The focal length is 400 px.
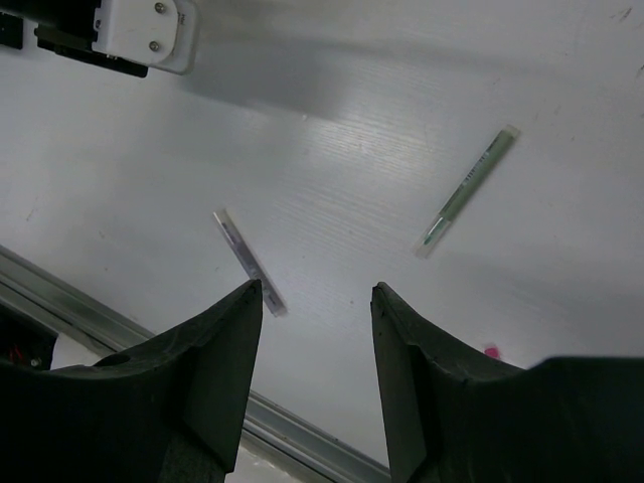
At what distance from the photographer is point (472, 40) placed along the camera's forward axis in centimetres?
28.8

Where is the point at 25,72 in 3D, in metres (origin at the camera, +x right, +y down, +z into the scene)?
(-0.364, -0.198, 0.467)

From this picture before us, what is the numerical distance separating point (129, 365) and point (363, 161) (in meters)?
0.281

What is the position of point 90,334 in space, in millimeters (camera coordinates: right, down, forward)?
(-304, 121, 493)

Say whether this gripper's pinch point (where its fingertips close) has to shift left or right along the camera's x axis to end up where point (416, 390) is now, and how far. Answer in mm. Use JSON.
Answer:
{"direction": "right", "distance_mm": 21}

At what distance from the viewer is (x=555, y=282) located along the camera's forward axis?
0.289 metres

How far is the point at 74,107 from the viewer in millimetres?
445

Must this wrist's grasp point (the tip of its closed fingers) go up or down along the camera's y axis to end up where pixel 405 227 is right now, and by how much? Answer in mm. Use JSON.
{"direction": "up", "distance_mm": 28}

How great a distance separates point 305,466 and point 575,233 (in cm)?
33.1

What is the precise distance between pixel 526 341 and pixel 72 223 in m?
0.504

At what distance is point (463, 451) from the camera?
0.181 ft

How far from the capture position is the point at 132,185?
42.9 centimetres

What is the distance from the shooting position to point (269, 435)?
0.410 metres

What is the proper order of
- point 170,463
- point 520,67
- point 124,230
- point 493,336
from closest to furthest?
1. point 170,463
2. point 520,67
3. point 493,336
4. point 124,230

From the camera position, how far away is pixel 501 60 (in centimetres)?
28.2

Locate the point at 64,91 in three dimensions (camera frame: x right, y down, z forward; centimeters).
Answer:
(-30.5, -16.9, 44.7)

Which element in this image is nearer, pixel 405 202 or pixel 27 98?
pixel 405 202

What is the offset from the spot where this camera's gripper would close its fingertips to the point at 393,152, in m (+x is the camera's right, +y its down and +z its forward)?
(0.057, -0.089, 0.171)

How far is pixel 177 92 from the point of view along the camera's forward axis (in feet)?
1.280

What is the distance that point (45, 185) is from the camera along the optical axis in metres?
0.482

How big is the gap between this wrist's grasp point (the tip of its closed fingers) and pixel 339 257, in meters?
0.202

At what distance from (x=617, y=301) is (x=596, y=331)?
2.6cm

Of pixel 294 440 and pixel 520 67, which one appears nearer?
pixel 520 67

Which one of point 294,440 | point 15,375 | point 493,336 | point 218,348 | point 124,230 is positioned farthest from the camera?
point 124,230

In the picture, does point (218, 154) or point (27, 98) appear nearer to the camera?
point (218, 154)

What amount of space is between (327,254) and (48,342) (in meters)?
0.414

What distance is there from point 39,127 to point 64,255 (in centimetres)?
15.7
